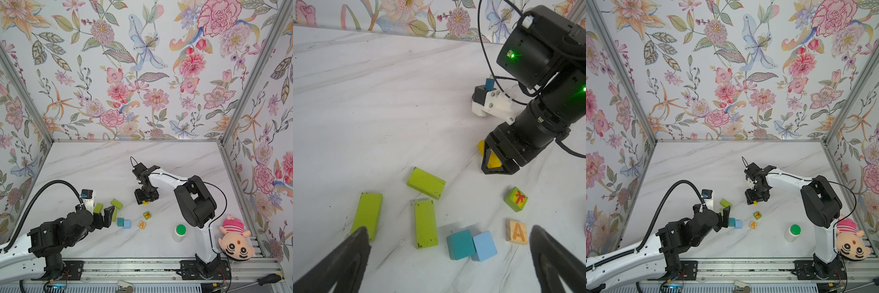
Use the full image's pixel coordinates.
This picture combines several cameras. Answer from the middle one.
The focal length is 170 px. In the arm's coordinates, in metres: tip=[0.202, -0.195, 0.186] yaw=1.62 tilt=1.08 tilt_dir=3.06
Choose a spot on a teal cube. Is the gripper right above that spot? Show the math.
Teal cube: pixel (460, 244)
Going straight down, the gripper lands at: (419, 253)
Offset right in the image ≈ 0.052 m
Offset up in the image ≈ 0.008 m
Image right, in the arm's axes = (cos(yaw), sin(yaw)) = (cos(1.62), sin(1.62)) = (-0.049, 0.999)
Image up, in the arm's axes = (-sin(yaw), cos(yaw)) = (-0.999, -0.049)
Move = offset right · image right + offset up · image up = 0.052 · (-0.049, 0.999) + 0.008 · (-0.999, -0.049) = (-0.011, 0.052) m
Goal = tip + move = (0.202, -0.195) + (-0.011, 0.052) = (0.191, -0.143) m
Length of the move = √((-0.011)² + 0.052²) = 0.053 m
Lined up (within 0.02 m)? 0.053 ≥ 0.02, so no
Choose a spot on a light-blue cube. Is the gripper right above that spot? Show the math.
Light-blue cube: pixel (484, 245)
Going straight down, the gripper lands at: (419, 253)
Offset right in the image ≈ 0.087 m
Offset up in the image ≈ 0.007 m
Image right, in the arm's axes = (cos(yaw), sin(yaw)) = (cos(1.62), sin(1.62)) = (-0.049, 0.999)
Image up, in the arm's axes = (-sin(yaw), cos(yaw)) = (-0.999, -0.049)
Move = offset right · image right + offset up · image up = 0.087 · (-0.049, 0.999) + 0.007 · (-0.999, -0.049) = (-0.011, 0.087) m
Goal = tip + move = (0.202, -0.195) + (-0.011, 0.087) = (0.191, -0.108) m
Length of the move = √((-0.011)² + 0.087²) = 0.088 m
Lined up (within 0.02 m)? 0.088 ≥ 0.02, so no
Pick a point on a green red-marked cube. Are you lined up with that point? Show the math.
Green red-marked cube: pixel (516, 199)
Going straight down, the gripper lands at: (419, 253)
Offset right in the image ≈ 0.162 m
Offset up in the image ≈ 0.075 m
Image right, in the arm's axes = (cos(yaw), sin(yaw)) = (cos(1.62), sin(1.62)) = (-0.049, 0.999)
Image up, in the arm's axes = (-sin(yaw), cos(yaw)) = (-0.999, -0.049)
Move = offset right · image right + offset up · image up = 0.162 · (-0.049, 0.999) + 0.075 · (-0.999, -0.049) = (-0.083, 0.158) m
Goal = tip + move = (0.202, -0.195) + (-0.083, 0.158) = (0.119, -0.037) m
Length of the move = √((-0.083)² + 0.158²) = 0.178 m
Lined up (within 0.02 m)? 0.178 ≥ 0.02, so no
